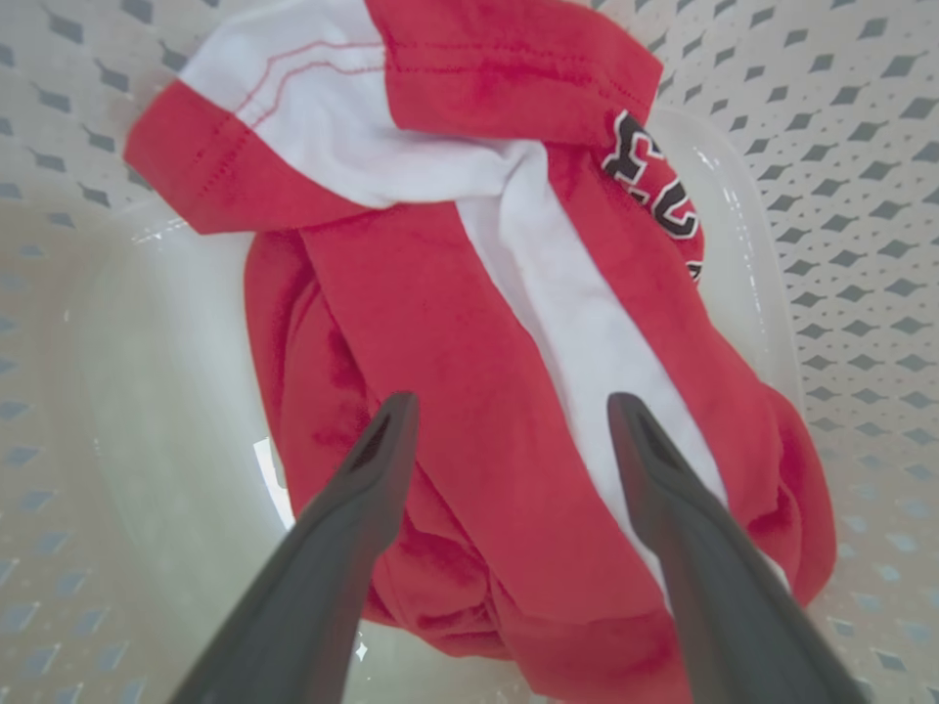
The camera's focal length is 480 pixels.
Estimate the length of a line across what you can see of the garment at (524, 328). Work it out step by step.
Actual size ≈ 12.4 cm
Opposite edges: (278, 447), (700, 244)
Size in pixels = sqrt((700 - 278)^2 + (447 - 244)^2) = 468 px
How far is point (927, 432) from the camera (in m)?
0.143
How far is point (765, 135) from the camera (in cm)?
15.5
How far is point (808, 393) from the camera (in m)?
0.177
